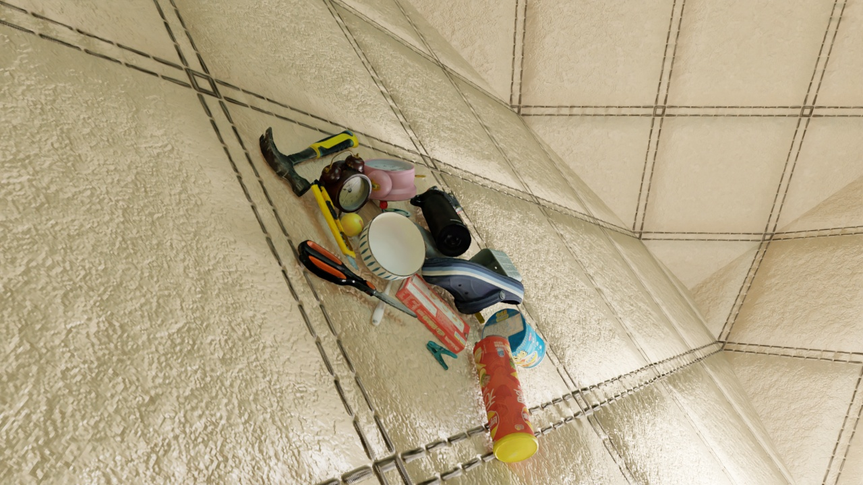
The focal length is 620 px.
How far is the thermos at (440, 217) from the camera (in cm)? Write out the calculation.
Edges: (426, 190), (463, 253)
Physical size across the view ≈ 15.1 cm
Size in pixels = √((463 - 426)² + (253 - 190)²) = 73 px
Distance from the camera = focal length · physical size / size in pixels = 620 · 15.1 / 73 = 128.2 cm
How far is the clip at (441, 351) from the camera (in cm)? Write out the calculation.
Edges: (429, 340), (446, 370)
Physical size across the view ≈ 5.7 cm
Size in pixels = √((446 - 429)² + (370 - 340)²) = 34 px
Distance from the camera = focal length · physical size / size in pixels = 620 · 5.7 / 34 = 103.9 cm
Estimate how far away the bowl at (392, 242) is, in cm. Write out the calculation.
Edges: (392, 212), (392, 280)
Physical size across the view ≈ 11.6 cm
Size in pixels = 280 - 212 = 68 px
Distance from the camera = focal length · physical size / size in pixels = 620 · 11.6 / 68 = 105.8 cm
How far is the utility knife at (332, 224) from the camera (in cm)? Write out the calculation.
Edges: (314, 181), (357, 269)
Physical size across the view ≈ 15.8 cm
Size in pixels = √((357 - 314)² + (269 - 181)²) = 98 px
Distance from the camera = focal length · physical size / size in pixels = 620 · 15.8 / 98 = 100.0 cm
